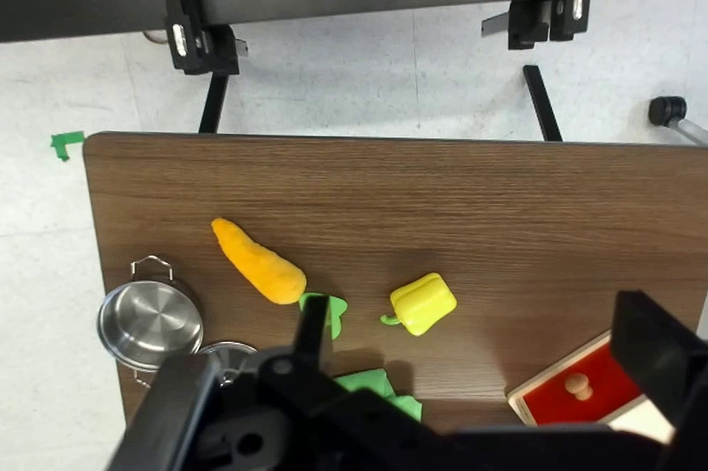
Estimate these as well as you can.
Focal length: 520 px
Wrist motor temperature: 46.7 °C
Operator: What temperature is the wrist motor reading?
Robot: 46.7 °C
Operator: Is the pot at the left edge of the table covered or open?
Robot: The pot is open, with no lid on it.
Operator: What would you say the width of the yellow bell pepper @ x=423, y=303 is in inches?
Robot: Approximately 1.9 inches
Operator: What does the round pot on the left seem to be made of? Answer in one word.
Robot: Metal
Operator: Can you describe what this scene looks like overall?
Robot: A brown wood-grain table stands on a pale floor, seen from above with dark gripper parts in the foreground. On the table are a soft orange carrot, a yellow bell pepper, a green cloth and some shiny metal cookware. A red board with a wooden knob sits near the right side.
